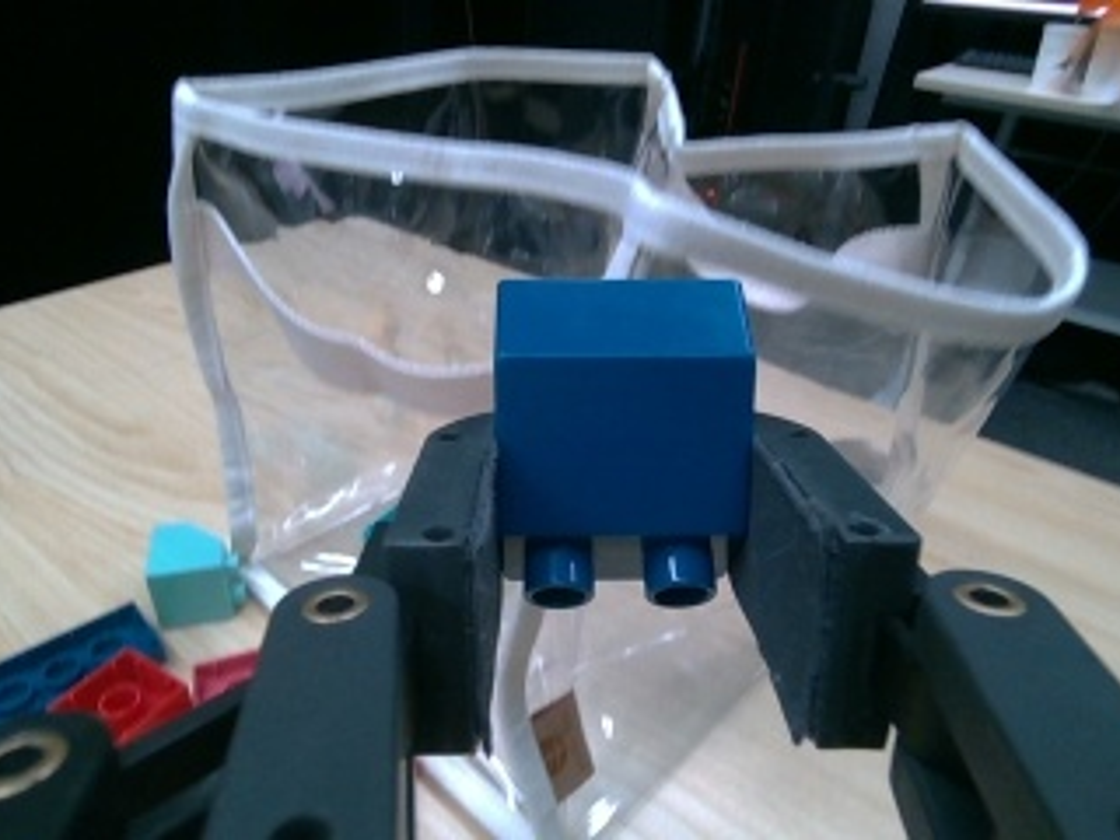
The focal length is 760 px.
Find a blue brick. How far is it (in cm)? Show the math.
Location: (197, 589)
Edges: (196, 526), (196, 621)
Span in the image = 621 - 526 = 95 px
True span ≈ 3.9 cm
Depth = focal length × true span / span in the image = 760 × 3.9 / 95 = 31.2 cm
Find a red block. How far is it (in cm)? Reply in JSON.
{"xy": [131, 691], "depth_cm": 26.5}
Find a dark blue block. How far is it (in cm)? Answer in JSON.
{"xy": [1, 691], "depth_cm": 27.2}
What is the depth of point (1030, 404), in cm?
189.2
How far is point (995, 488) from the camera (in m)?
0.442
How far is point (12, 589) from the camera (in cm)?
32.5
